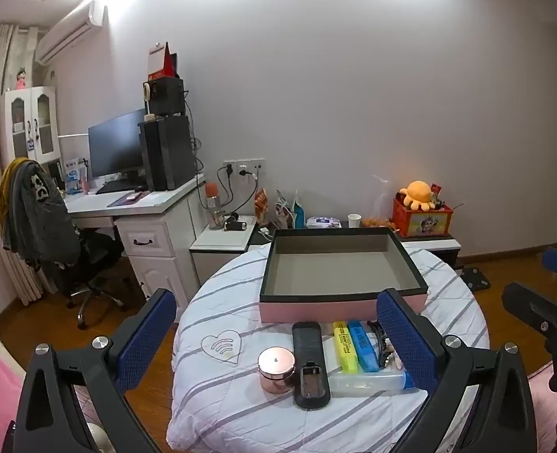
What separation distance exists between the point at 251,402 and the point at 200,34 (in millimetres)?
1618

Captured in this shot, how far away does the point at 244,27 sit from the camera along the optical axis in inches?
40.06

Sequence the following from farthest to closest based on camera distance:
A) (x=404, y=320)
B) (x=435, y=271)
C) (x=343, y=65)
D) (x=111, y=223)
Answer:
(x=343, y=65) > (x=111, y=223) > (x=435, y=271) > (x=404, y=320)

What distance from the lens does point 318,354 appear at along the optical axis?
30.1cm

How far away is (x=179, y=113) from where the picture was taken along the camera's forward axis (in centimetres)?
111.8

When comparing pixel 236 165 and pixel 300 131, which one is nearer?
pixel 300 131

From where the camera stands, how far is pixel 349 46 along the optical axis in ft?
3.35

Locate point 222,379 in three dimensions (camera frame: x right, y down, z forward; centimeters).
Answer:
(-7.4, 20.9, 27.5)

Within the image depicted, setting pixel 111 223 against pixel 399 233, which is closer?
pixel 111 223

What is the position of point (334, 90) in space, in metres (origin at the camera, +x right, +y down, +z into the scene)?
(0.304, -0.730, 1.138)

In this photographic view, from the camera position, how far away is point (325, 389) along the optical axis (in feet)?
0.81

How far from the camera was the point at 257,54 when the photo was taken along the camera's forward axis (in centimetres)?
108.6

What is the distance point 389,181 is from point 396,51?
30.83 inches

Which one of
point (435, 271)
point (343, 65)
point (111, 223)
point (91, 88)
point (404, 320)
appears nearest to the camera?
point (404, 320)

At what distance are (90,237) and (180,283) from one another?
681 mm

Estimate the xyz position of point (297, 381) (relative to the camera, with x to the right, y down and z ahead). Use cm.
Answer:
(2.5, 19.9, 26.5)

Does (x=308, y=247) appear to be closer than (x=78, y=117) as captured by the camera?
Yes

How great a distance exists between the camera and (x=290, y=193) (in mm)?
1394

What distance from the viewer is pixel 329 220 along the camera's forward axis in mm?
1374

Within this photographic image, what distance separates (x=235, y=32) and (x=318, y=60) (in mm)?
501

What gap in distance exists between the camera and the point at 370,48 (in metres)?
1.01

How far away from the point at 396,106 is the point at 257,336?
52.86 inches

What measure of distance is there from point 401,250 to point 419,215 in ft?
2.77
